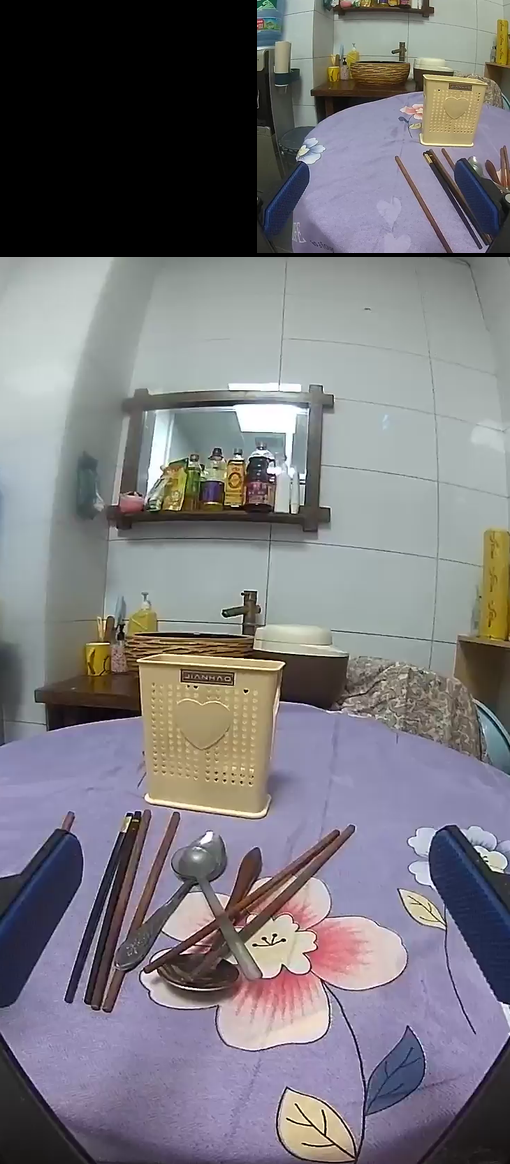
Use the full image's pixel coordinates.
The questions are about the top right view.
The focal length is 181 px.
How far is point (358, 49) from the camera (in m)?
1.35
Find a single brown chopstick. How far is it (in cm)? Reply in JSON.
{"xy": [425, 209], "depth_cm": 22.2}
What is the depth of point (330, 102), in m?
1.03
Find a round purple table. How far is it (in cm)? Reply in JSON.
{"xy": [358, 177], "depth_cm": 29.2}
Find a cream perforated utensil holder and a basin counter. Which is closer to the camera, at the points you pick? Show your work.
Cream perforated utensil holder: pixel (453, 112), depth: about 36.9 cm
Basin counter: pixel (377, 76), depth: about 99.3 cm
Comparison: 36.9 < 99.3
Closer to the camera: cream perforated utensil holder
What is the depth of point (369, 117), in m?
0.56
